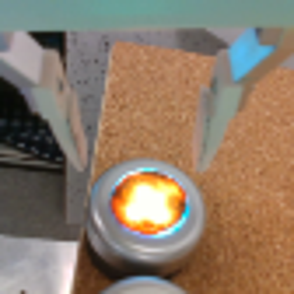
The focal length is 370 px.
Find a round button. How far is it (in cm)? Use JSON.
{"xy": [148, 204], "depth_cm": 20.1}
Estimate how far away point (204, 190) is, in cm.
26.6
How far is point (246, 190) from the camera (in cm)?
27.2
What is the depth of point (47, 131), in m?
1.77
